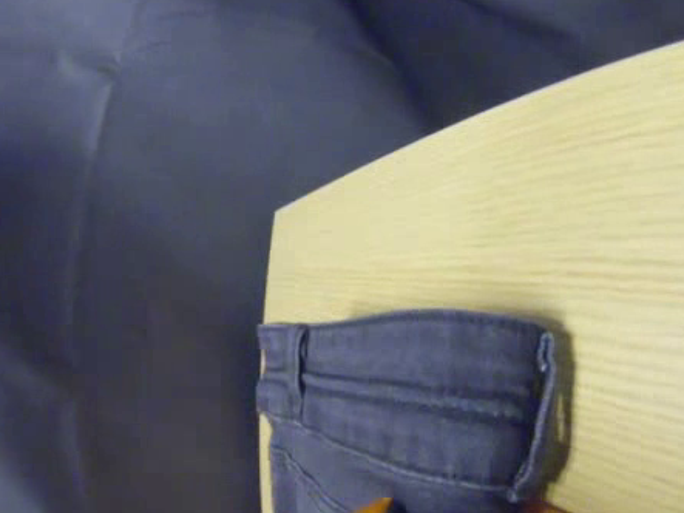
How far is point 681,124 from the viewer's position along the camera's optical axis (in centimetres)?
9.1

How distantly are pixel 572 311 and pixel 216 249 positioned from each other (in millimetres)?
396

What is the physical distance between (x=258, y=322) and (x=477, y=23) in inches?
20.30

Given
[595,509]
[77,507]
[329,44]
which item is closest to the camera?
[595,509]

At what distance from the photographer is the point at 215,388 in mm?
457

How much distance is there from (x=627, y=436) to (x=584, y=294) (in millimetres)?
42

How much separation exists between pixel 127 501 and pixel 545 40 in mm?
826

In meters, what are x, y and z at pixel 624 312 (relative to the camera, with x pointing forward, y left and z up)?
(0.101, -0.065, -0.014)

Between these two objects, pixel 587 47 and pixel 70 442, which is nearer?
pixel 70 442

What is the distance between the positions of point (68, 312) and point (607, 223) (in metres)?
0.43

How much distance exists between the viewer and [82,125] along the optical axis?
0.41 metres

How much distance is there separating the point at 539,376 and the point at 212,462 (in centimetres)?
42.8

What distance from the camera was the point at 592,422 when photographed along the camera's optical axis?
0.10 m

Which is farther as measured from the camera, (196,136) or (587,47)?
(587,47)

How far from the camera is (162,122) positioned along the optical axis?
0.45m

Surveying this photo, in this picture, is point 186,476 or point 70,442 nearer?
point 70,442

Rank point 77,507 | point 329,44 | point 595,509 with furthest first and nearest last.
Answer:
point 329,44 → point 77,507 → point 595,509

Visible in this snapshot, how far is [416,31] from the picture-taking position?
542mm

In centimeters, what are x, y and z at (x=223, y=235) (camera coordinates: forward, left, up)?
(47.1, 11.6, 2.4)

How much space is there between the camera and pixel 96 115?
41.9 cm

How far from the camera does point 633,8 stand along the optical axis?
527 millimetres

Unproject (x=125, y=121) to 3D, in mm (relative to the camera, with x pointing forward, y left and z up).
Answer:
(431, 213, 148)

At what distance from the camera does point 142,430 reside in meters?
0.42
